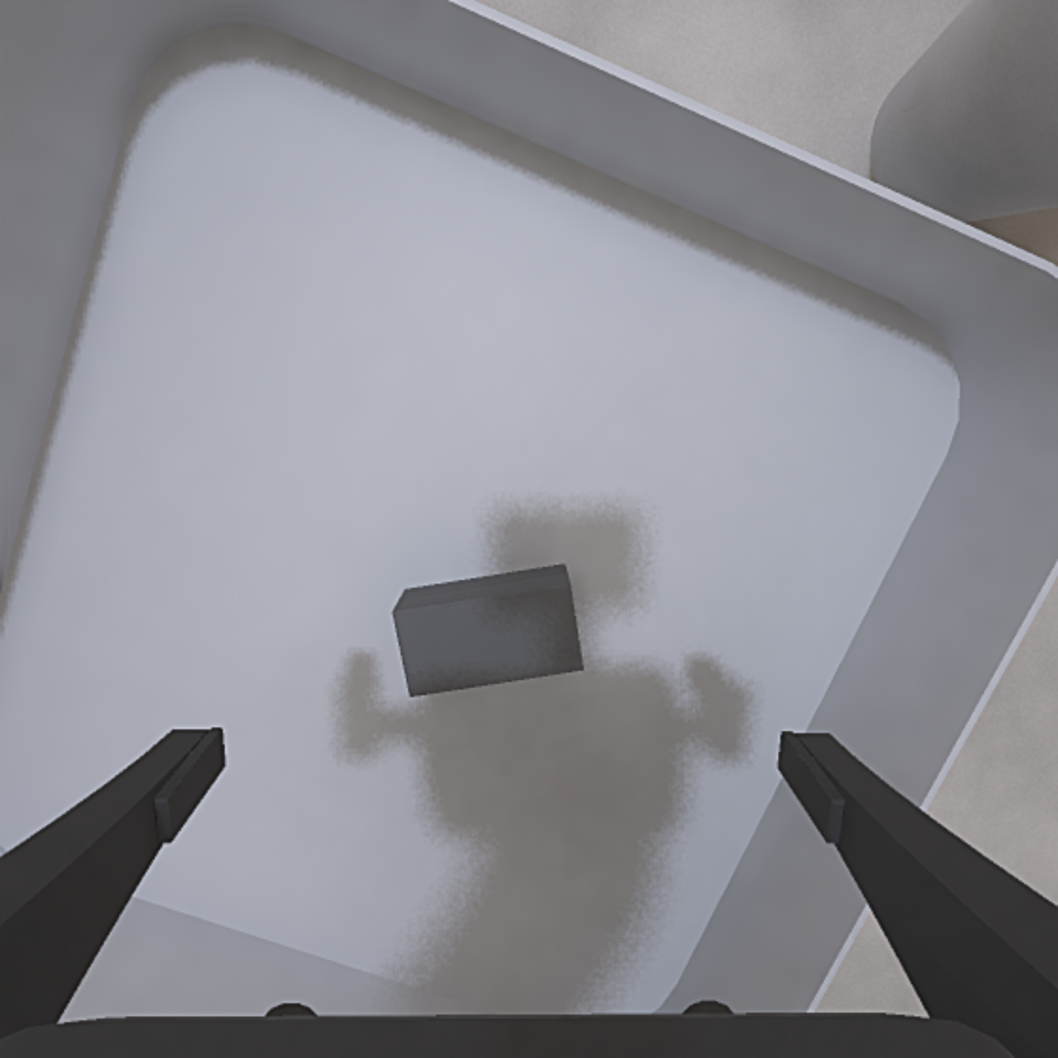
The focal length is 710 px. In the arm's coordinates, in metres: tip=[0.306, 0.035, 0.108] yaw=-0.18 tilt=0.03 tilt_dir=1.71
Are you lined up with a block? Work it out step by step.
Block: pixel (488, 630)
Going straight down, the gripper lands at: (510, 604)
Error right in the image ~ -0.007 m
Error up in the image ~ -0.008 m
Image right, in the arm's axes = (cos(yaw), sin(yaw)) = (cos(-0.18), sin(-0.18)) = (0.984, -0.179)
Image up, in the arm's axes = (-sin(yaw), cos(yaw)) = (0.179, 0.984)
Move = error right * image right + error up * image up = -0.007 * (0.984, -0.179) + (-0.008) * (0.179, 0.984) = (-0.008, -0.007) m
New position = tip + move = (0.306, 0.035) + (-0.008, -0.007) = (0.298, 0.028) m
Distance to move = sqrt((-0.008)**2 + (-0.007)**2) = 0.011 m
Lined up (within 0.02 m)? 0.011 < 0.02, so yes
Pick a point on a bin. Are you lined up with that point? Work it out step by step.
Bin: pixel (465, 390)
Going straight down, the gripper lands at: (510, 604)
Error right in the image ~ -0.016 m
Error up in the image ~ 0.066 m
Image right, in the arm's axes = (cos(yaw), sin(yaw)) = (cos(-0.18), sin(-0.18)) = (0.984, -0.179)
Image up, in the arm's axes = (-sin(yaw), cos(yaw)) = (0.179, 0.984)
Move = error right * image right + error up * image up = -0.016 * (0.984, -0.179) + 0.066 * (0.179, 0.984) = (-0.004, 0.068) m
New position = tip + move = (0.306, 0.035) + (-0.004, 0.068) = (0.302, 0.103) m
Distance to move = sqrt((-0.004)**2 + 0.068**2) = 0.068 m
Lined up (within 0.02 m)? 0.068 >= 0.02, so no
